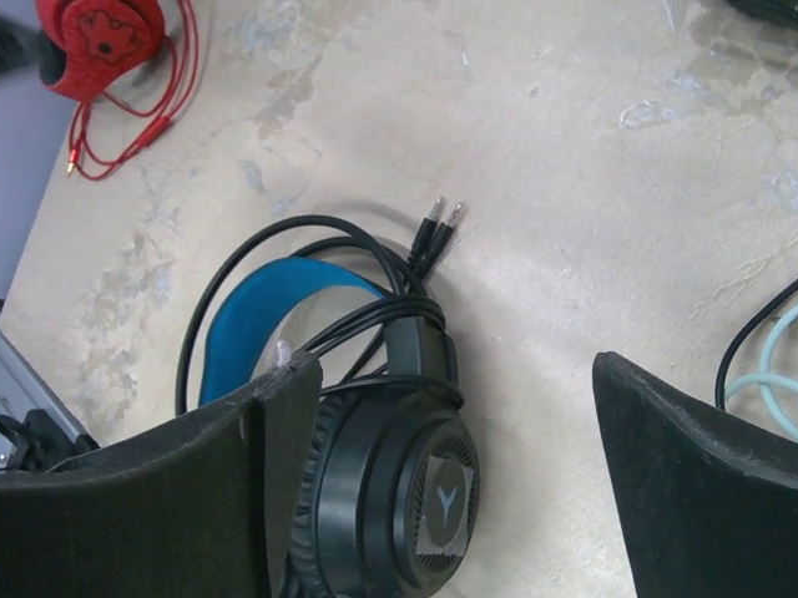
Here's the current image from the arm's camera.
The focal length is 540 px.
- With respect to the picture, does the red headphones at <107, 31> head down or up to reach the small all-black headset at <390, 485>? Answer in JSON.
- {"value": "down"}
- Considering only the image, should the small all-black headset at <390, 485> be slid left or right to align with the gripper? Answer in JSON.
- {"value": "right"}
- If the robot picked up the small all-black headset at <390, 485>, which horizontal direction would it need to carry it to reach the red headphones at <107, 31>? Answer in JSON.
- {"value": "left"}
